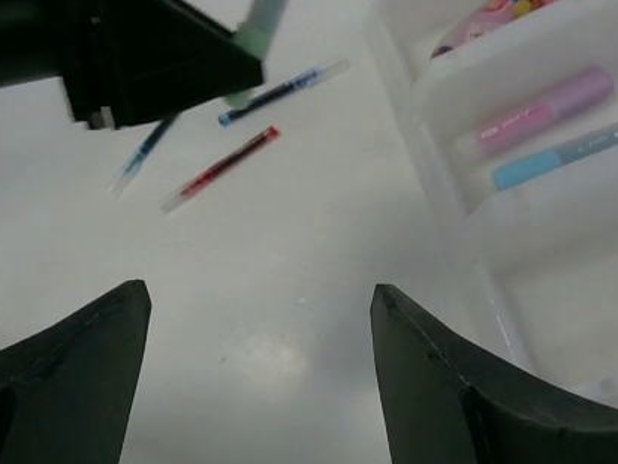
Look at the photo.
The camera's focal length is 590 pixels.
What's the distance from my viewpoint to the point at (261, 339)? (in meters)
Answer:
0.486 meters
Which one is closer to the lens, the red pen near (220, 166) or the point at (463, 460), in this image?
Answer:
the point at (463, 460)
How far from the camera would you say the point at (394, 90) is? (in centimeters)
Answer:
48.5 centimeters
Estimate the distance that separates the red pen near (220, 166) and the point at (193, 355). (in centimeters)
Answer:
18.5 centimeters
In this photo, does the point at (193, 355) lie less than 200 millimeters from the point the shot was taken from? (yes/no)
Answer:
no
